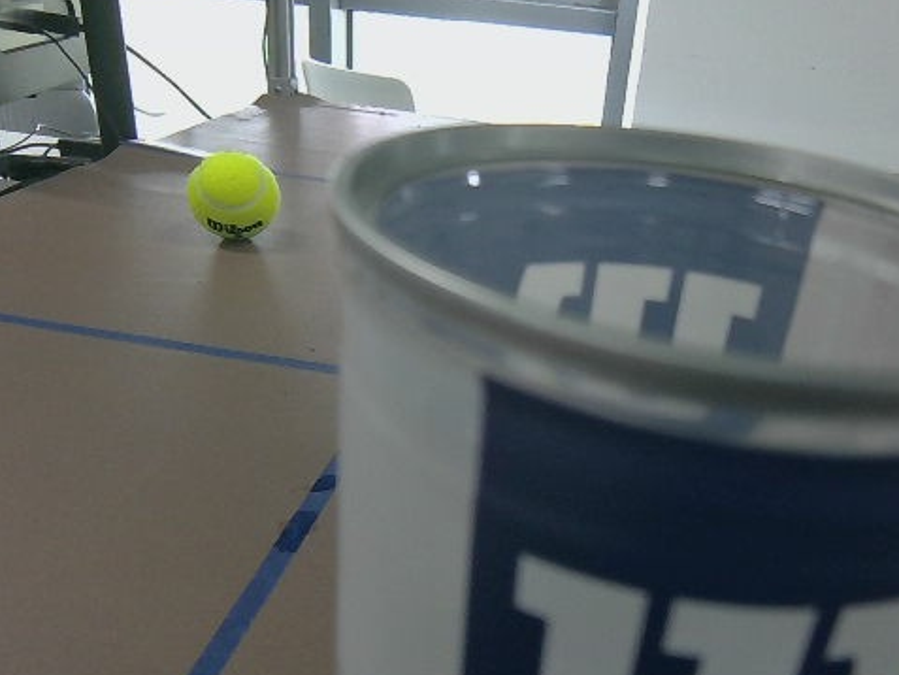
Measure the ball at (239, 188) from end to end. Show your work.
Physical size ≈ 6.6 cm
Endpoints: (203, 225), (264, 164)
Size in pixels = √((264 - 203)² + (225 - 164)²) = 86 px
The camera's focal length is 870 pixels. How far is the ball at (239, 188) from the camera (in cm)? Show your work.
Distance from the camera = focal length · physical size / size in pixels = 870 · 6.6 / 86 = 66.8 cm
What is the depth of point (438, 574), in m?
0.136
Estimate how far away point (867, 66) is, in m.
2.166
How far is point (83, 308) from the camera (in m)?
0.555
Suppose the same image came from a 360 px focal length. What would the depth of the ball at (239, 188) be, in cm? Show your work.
Distance from the camera = focal length · physical size / size in pixels = 360 · 6.6 / 86 = 27.6 cm
